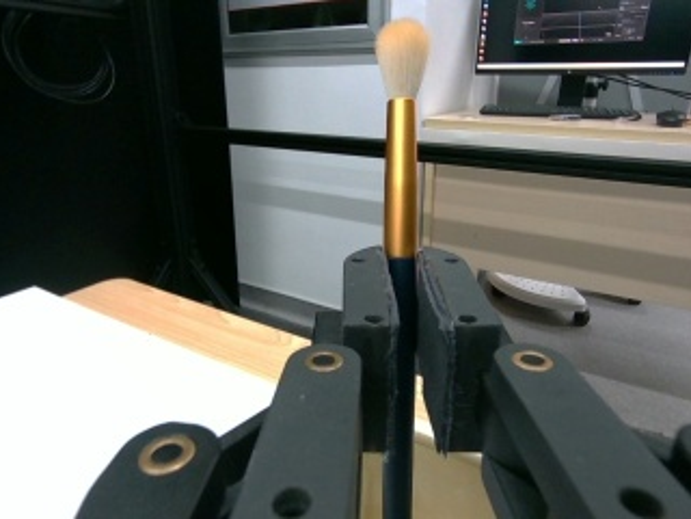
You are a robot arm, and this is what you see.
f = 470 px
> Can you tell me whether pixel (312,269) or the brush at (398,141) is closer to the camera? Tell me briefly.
It looks like the brush at (398,141) is nearer.
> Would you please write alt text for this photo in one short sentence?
A robotic gripper holds a makeup brush upright in front of a desk with a computer monitor.
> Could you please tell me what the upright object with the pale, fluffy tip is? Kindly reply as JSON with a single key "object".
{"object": "makeup brush"}
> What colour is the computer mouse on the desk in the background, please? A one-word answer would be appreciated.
Black
